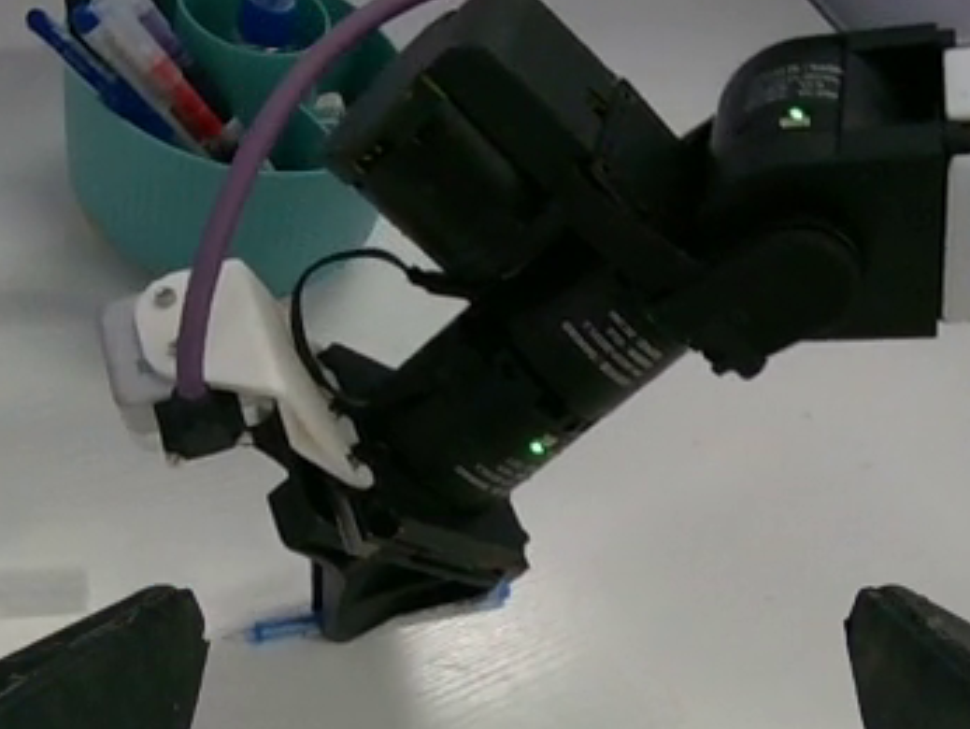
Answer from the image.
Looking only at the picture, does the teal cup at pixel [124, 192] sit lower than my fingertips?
no
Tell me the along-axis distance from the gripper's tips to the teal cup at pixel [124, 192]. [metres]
about 0.302 metres
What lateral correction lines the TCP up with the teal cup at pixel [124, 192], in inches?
left by 7.0 inches
